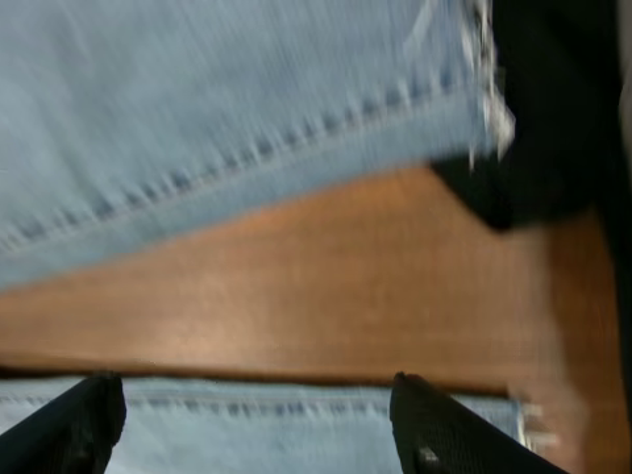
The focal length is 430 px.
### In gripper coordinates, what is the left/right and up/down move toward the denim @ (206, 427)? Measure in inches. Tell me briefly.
Move 1.3in left and 6.0in down.

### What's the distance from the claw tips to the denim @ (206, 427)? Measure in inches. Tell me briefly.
I estimate 7.9in.

